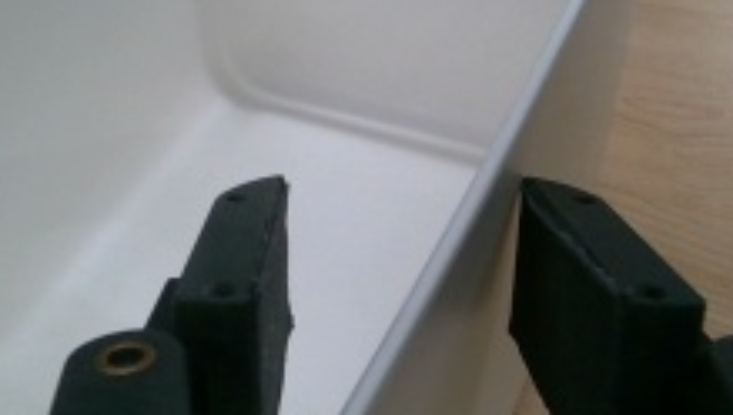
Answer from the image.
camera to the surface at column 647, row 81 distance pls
From the lens, the surface at column 647, row 81 is about 11.7 inches away.
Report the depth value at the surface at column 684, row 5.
The distance from the camera to the surface at column 684, row 5 is 12.8 inches.
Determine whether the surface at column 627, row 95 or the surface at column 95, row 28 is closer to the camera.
Measured from the camera, the closer of the surface at column 627, row 95 and the surface at column 95, row 28 is the surface at column 95, row 28.
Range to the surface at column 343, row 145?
The surface at column 343, row 145 sits 11.4 inches from the camera.
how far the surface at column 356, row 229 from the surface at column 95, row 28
Measured in 3D, the distance from the surface at column 356, row 229 to the surface at column 95, row 28 is 4.6 inches.
